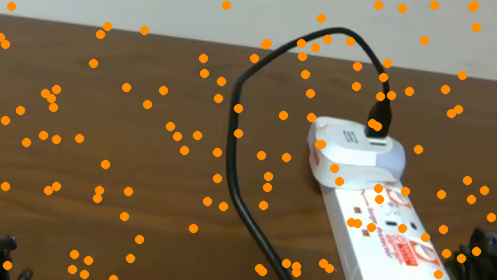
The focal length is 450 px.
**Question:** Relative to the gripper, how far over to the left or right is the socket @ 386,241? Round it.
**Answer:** 10 cm right

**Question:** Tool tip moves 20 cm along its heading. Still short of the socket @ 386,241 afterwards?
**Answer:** no

